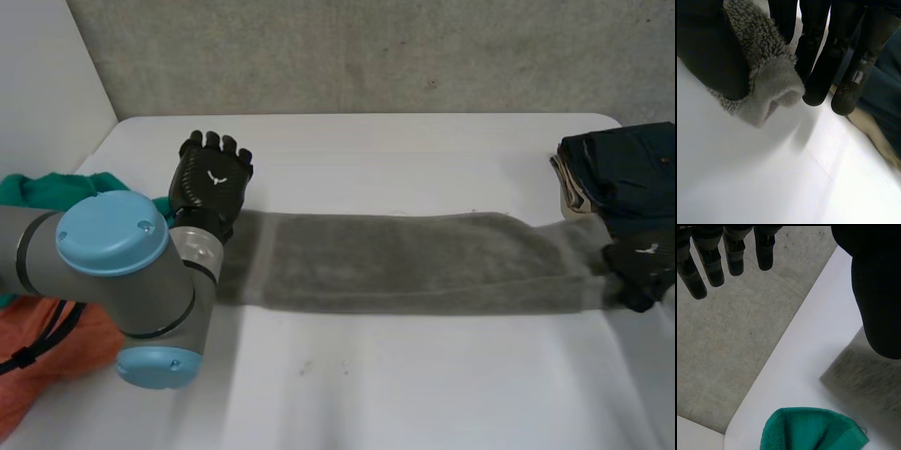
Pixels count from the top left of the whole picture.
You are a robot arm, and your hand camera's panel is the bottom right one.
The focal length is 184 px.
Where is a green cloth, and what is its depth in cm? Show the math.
Position in the image: (813, 431)
Endpoints: (763, 428), (861, 428)
Span in the image = 861 - 763 = 98 px
Physical span ~ 11.0 cm
Depth = focal length * physical span / span in the image = 184 * 11.0 / 98 = 20.7 cm
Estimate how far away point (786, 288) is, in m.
0.63
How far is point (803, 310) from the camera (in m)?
0.59
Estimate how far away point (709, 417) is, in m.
0.64
